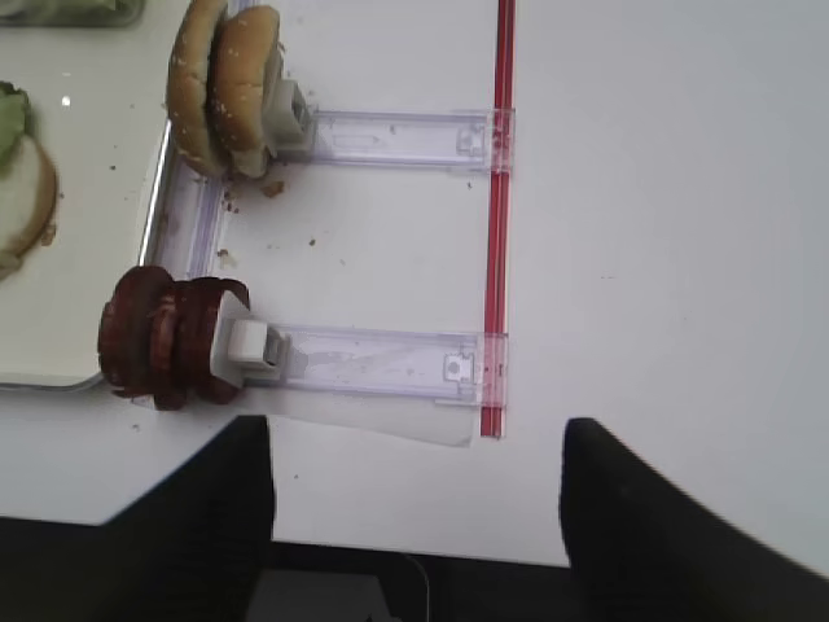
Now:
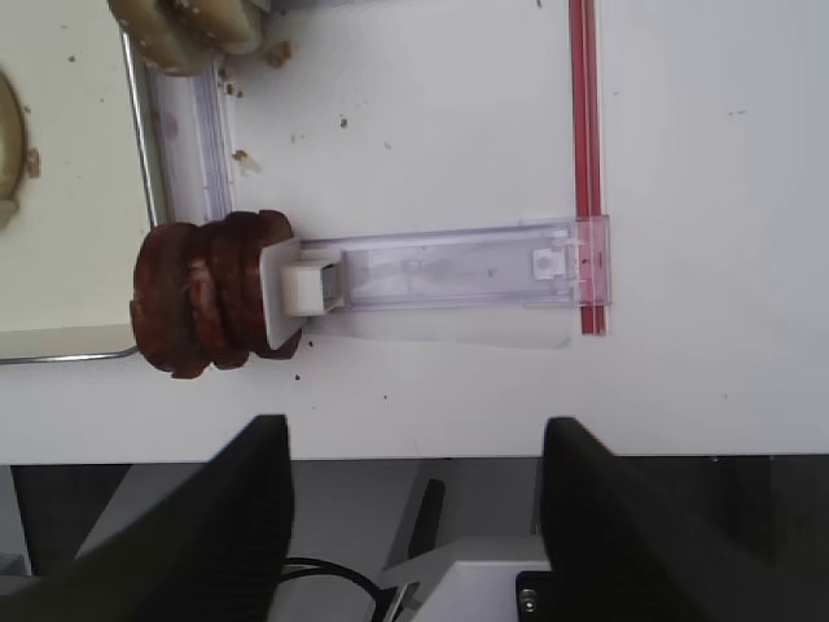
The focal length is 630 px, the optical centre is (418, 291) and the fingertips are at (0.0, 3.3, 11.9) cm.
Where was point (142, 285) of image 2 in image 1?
[121, 291]
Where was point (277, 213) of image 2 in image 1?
[240, 283]
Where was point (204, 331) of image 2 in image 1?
[155, 351]
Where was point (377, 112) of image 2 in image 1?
[339, 238]
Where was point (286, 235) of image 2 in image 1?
[244, 301]
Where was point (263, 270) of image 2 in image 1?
[221, 313]
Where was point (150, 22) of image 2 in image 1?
[195, 117]
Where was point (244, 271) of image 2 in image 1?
[204, 309]
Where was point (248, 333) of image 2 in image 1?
[192, 361]
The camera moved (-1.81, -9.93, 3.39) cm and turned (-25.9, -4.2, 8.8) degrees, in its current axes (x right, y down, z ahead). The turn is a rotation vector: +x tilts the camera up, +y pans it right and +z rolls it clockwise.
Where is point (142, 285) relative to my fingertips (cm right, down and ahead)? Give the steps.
Same point in image 1: (121, 291)
Lens distortion: small
Corrected for the turn = (121, 291) rotated by (25.9, 4.2, -8.8) degrees = (133, 39)
Shift in y = 39 - 285 = -246 px
Pixels from centre = 39 - 291 = -252 px
Depth = (focal length * move down - pixels from centre * move ahead) / shift = (630 * (-9.93) - (-252) * 3.39) / (-246) = (-6255.9 - (-854.28)) / (-246) = -5401.62 / (-246) = 22.0 cm
Right of the camera = (x - centre x) * depth / focal length = (142 - 418) * 22.0 / 630 = -9.6 cm
Down from the camera = (y - centre y) * depth / focal length = (285 - 291) * 22.0 / 630 = -0.2 cm
Offset = (right, down, depth) - fingertips = (-9.6, -0.2, 22.0) - (0.0, 3.3, 11.9) = (-9.6, -3.5, 10.1) cm
If I closed now, would that point be between the fingertips? no
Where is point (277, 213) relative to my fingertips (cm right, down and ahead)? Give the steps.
Same point in image 1: (240, 283)
Lens distortion: small
Corrected for the turn = (240, 283) rotated by (25.9, 4.2, -8.8) degrees = (251, 8)
Shift in y = 8 - 213 = -205 px
Pixels from centre = 8 - 291 = -283 px
Depth = (focal length * move down - pixels from centre * move ahead) / shift = (630 * (-9.93) - (-283) * 3.39) / (-205) = (-6255.9 - (-959.37)) / (-205) = -5296.53 / (-205) = 25.8 cm
Right of the camera = (x - centre x) * depth / focal length = (277 - 418) * 25.8 / 630 = -5.8 cm
Down from the camera = (y - centre y) * depth / focal length = (213 - 291) * 25.8 / 630 = -3.2 cm
Offset = (right, down, depth) - fingertips = (-5.8, -3.2, 25.8) - (0.0, 3.3, 11.9) = (-5.8, -6.5, 13.9) cm
If I closed now, would that point be between the fingertips? no
